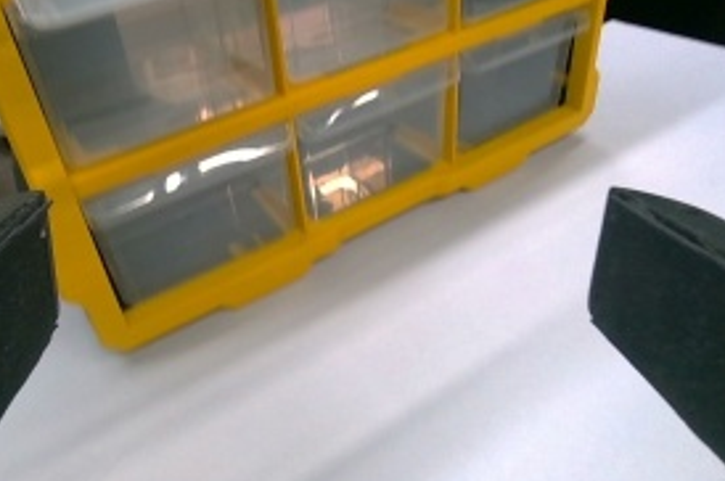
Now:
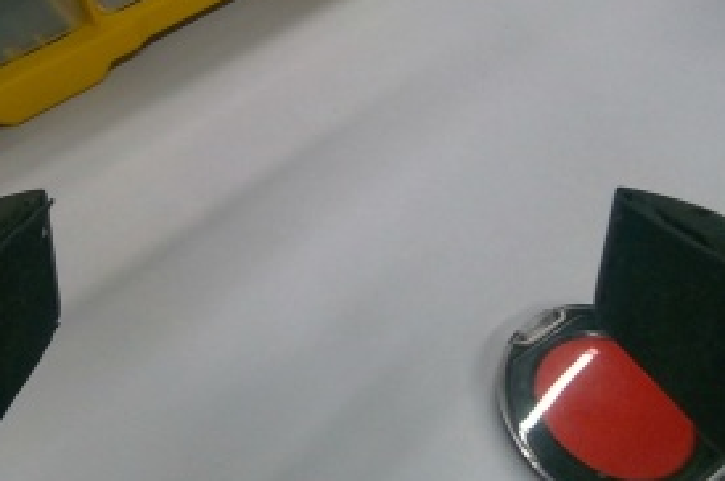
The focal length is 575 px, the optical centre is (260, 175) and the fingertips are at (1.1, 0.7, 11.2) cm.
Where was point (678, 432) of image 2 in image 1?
out of view
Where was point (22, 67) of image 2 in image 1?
[248, 263]
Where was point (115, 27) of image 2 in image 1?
[319, 233]
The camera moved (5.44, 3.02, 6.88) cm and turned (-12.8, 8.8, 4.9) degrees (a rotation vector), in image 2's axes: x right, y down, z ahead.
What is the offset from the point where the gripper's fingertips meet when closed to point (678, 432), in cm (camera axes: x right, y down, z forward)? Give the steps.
In image 1: out of view, so can't triangulate
Estimated depth ≈ 15.3 cm
Right of the camera ≈ 11.3 cm
Down from the camera ≈ 6.9 cm
From the fingertips = (right, down, depth) - fingertips = (11.3, 6.9, 15.3) - (1.1, 0.7, 11.2) = (10.2, 6.2, 4.1) cm
Would the fingertips close on that exact spot? no
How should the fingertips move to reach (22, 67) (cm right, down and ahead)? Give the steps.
In image 1: (248, 263)
Lens distortion: small
Without the rotation = (248, 263) rotated by (12.8, -8.8, -4.9) degrees = (161, 139)
Disparity in x = 161 - 22 = 139 px
Pixels from centre = 161 - 260 = -99 px
Depth = (focal length * move right - pixels from centre * move ahead) / disparity = (575 * 5.44 - (-99) * 6.88) / 139 = (3128 - (-681.12)) / 139 = 3809.12 / 139 = 27.4 cm
Right of the camera = (x - centre x) * depth / focal length = (22 - 260) * 27.4 / 575 = -11.3 cm
Down from the camera = (y - centre y) * depth / focal length = (67 - 175) * 27.4 / 575 = -5.1 cm
From the fingertips = (right, down, depth) - fingertips = (-11.3, -5.1, 27.4) - (1.1, 0.7, 11.2) = (-12.4, -5.8, 16.2) cm
Would the fingertips close on that exact spot? no
